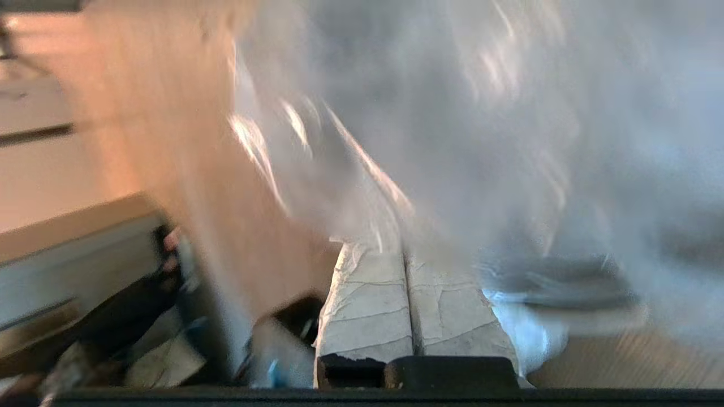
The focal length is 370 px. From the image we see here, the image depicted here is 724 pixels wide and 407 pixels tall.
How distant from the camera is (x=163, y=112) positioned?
1.15 metres

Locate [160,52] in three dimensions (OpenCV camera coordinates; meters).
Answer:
(-0.558, -0.427, 1.008)

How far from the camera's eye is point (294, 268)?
902mm

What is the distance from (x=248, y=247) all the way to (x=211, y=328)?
74.8 centimetres

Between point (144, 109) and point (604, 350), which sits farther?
point (144, 109)

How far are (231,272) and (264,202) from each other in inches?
17.58

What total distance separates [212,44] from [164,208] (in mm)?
913

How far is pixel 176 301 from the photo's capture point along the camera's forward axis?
152.4 cm

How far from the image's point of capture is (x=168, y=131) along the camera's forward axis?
1.17 meters

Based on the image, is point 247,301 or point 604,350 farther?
point 247,301

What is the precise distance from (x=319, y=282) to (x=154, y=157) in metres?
0.93

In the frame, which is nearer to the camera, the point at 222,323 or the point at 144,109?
the point at 144,109

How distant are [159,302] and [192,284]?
0.467ft

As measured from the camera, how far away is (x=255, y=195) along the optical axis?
0.91 m

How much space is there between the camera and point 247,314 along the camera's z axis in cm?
124.8

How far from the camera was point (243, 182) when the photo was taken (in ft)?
3.08

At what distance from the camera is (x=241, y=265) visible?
1132 millimetres

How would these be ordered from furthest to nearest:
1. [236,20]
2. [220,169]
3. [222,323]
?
1. [222,323]
2. [220,169]
3. [236,20]

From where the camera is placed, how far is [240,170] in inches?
36.39

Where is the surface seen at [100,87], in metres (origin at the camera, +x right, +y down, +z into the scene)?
(-1.106, -0.505, 1.535)

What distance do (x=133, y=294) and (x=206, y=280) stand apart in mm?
270

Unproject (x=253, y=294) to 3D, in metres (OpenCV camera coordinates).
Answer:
(-0.340, 0.276, 1.145)

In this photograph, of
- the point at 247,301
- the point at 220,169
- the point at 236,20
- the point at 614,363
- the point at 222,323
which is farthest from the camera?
the point at 222,323
